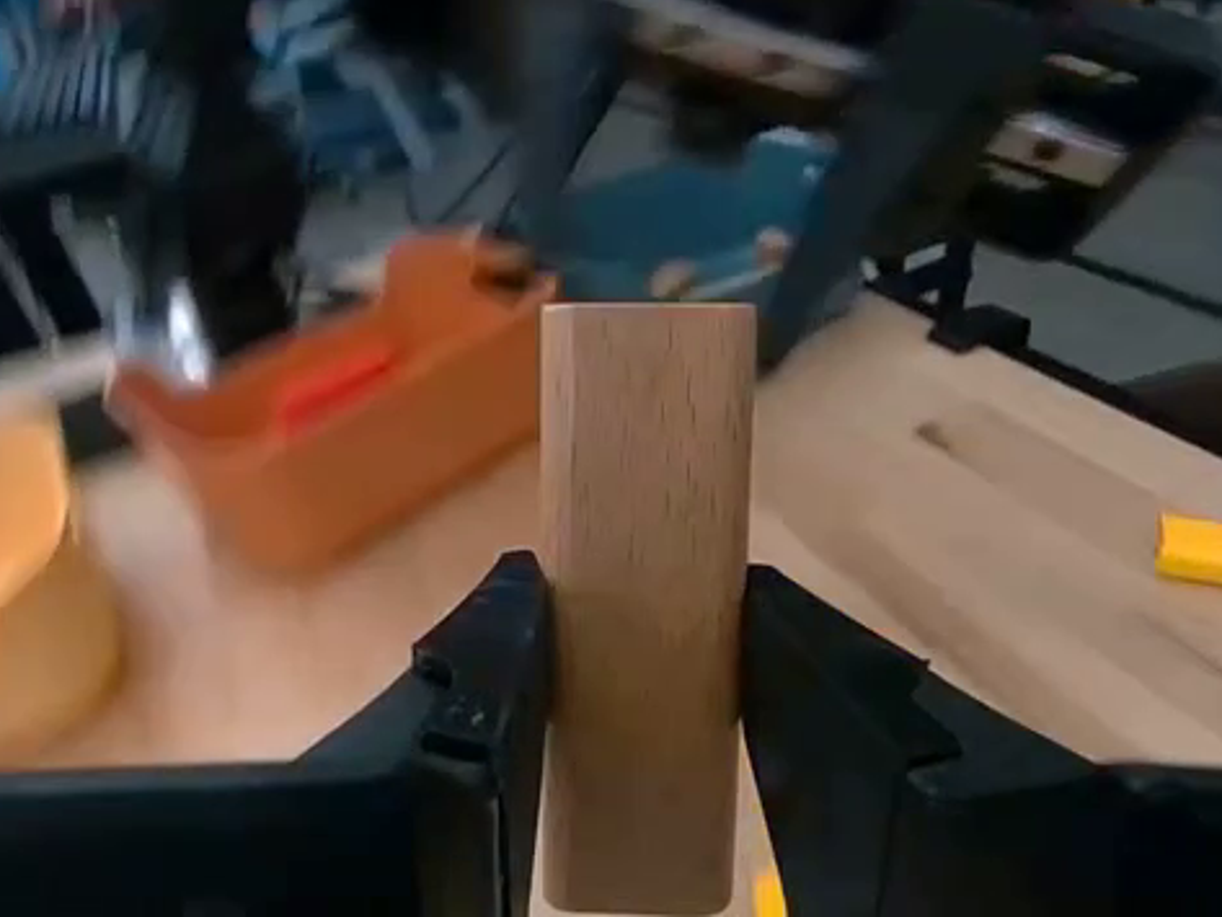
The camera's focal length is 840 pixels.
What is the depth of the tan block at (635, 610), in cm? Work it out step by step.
Real size ≈ 2.0 cm
Edge pixels: (556, 610), (740, 610)
Size in pixels = 740 - 556 = 184 px
Distance = focal length · real size / size in pixels = 840 · 2.0 / 184 = 9.1 cm
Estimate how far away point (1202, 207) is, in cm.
233.7
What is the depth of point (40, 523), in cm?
40.1
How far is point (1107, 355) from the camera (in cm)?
181.9
